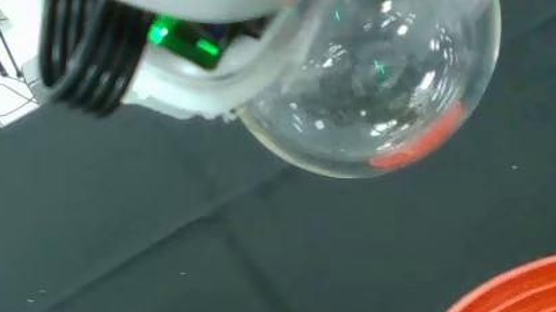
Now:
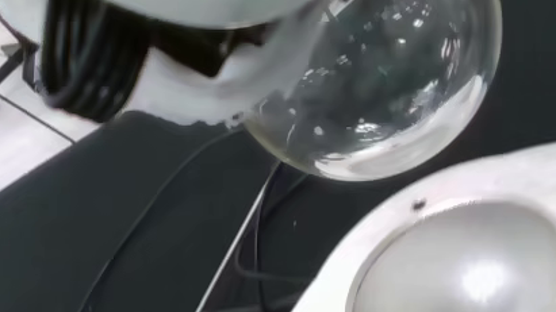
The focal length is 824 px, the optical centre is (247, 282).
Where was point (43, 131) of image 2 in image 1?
out of view
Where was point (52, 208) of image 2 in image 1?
out of view
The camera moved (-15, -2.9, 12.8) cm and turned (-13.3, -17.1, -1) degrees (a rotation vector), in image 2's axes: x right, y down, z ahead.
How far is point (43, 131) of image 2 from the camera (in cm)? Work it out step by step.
Same point in image 1: out of view, so can't triangulate
Estimated depth ~ 296.1 cm
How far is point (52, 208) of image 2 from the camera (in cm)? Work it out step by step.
Same point in image 1: out of view, so can't triangulate
Estimated depth ~ 65.9 cm
